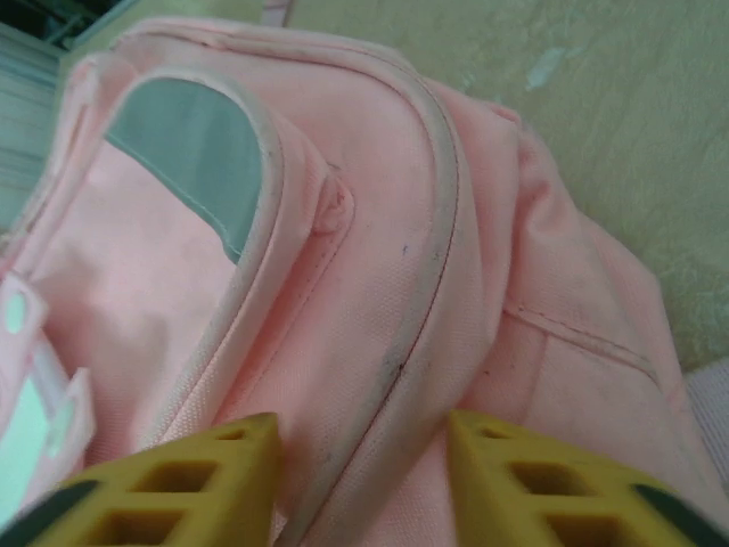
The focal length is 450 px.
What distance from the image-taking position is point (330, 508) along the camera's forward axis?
0.09 m

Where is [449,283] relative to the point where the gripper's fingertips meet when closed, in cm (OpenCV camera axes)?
(1.8, -3.1, 0.0)

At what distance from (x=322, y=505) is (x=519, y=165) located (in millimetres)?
92

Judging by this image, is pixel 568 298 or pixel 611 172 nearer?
pixel 568 298

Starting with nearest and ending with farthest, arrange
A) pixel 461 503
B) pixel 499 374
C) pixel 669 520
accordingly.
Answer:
pixel 669 520 → pixel 461 503 → pixel 499 374

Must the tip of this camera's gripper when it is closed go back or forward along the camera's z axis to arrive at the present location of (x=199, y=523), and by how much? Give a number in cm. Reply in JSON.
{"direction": "back", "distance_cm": 3.8}

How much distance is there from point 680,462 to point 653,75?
108mm

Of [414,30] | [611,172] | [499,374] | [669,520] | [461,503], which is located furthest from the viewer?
[414,30]

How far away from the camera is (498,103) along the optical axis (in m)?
0.17

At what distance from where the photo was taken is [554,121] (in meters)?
0.15

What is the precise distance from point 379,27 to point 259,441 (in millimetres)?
196

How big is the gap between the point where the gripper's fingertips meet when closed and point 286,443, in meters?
0.02

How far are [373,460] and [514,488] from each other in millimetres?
32

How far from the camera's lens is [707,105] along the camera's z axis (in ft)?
0.40

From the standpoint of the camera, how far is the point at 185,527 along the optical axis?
56mm

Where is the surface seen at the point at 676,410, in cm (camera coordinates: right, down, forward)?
(7.5, 3.3, 10.6)

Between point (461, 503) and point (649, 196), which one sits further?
point (649, 196)

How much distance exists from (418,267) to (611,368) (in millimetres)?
50

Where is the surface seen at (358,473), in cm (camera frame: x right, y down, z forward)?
(-0.1, 4.0, 8.8)

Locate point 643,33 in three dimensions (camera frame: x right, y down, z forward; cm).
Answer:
(8.6, -7.2, 13.6)

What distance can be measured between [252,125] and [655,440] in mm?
113

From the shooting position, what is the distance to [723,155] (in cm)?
11.9

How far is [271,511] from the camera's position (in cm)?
8.6

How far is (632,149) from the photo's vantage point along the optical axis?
134mm

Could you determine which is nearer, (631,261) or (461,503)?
(461,503)

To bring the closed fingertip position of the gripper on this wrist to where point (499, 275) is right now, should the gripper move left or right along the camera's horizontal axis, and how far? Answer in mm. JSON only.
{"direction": "right", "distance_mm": 31}

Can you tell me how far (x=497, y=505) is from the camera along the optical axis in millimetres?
61
